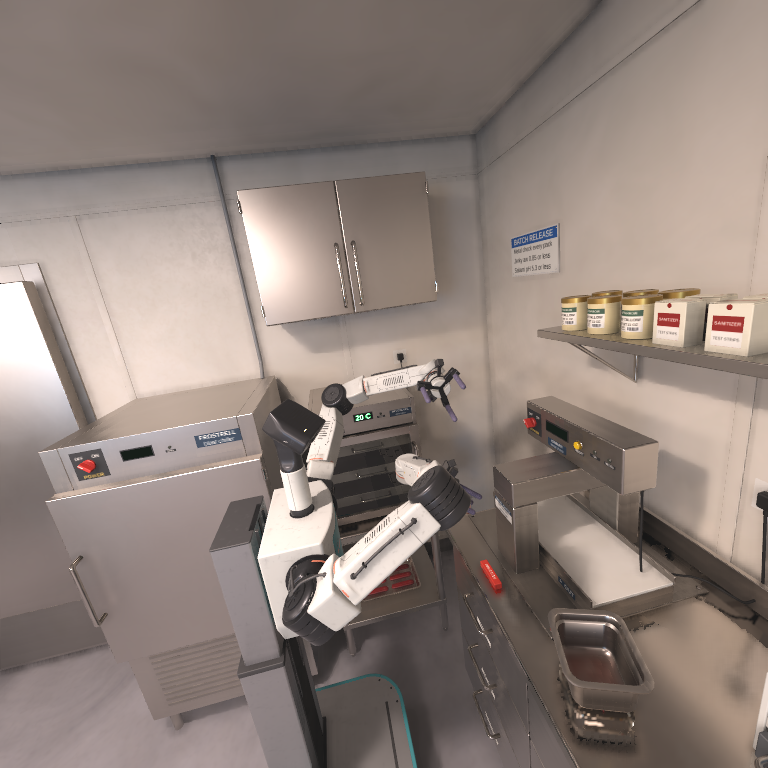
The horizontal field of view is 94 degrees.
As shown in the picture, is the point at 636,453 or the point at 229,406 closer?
the point at 636,453

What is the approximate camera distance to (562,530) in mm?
1137

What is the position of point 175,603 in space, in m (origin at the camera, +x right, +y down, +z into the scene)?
(-0.811, 0.854, 1.373)

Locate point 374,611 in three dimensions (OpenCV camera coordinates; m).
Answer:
(-0.049, 1.164, 1.807)

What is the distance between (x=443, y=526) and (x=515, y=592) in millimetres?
503

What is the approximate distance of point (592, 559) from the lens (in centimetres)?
101.2

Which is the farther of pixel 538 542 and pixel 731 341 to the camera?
pixel 538 542

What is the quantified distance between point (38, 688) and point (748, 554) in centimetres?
317.8

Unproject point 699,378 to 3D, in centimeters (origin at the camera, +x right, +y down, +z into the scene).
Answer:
(83.5, -1.5, 93.5)

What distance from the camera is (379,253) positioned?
158.3cm

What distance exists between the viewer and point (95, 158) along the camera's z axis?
60.03 inches

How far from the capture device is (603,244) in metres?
1.17

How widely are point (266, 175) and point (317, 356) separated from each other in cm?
92.5

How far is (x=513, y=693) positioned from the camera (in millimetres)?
991

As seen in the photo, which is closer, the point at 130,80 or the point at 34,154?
the point at 130,80

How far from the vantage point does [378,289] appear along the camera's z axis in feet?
5.31

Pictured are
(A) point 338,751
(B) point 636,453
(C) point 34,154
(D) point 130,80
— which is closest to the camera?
(B) point 636,453

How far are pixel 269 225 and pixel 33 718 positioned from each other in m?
2.65

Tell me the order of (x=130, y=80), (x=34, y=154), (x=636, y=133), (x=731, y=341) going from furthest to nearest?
1. (x=34, y=154)
2. (x=130, y=80)
3. (x=636, y=133)
4. (x=731, y=341)

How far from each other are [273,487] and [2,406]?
1.45 metres

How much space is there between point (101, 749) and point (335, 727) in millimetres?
1167

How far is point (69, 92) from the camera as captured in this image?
3.552 ft

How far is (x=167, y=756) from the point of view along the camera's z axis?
59.69 inches
